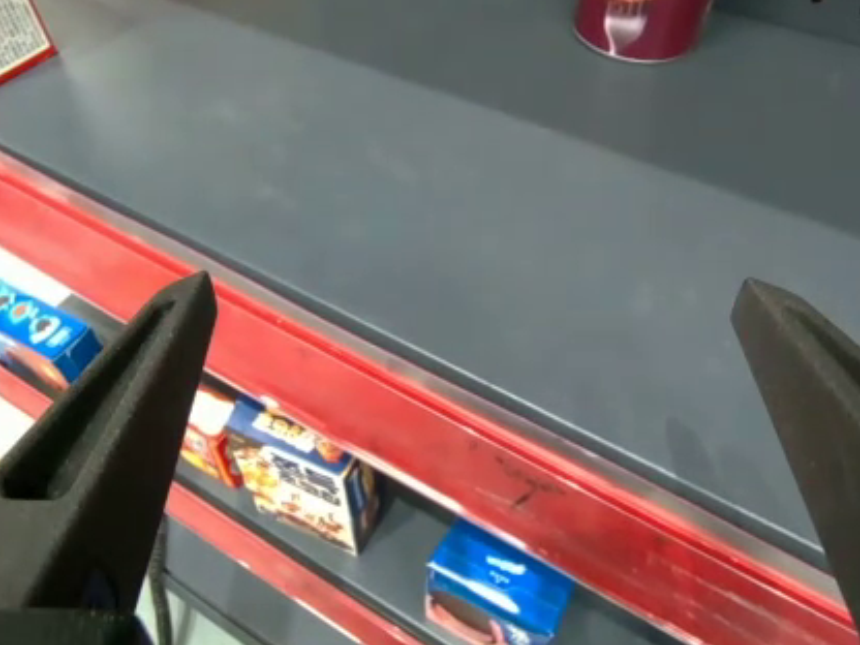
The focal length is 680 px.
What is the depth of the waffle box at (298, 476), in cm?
59.5
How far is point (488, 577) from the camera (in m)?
0.501
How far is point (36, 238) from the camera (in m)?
0.338
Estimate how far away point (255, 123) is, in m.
0.335
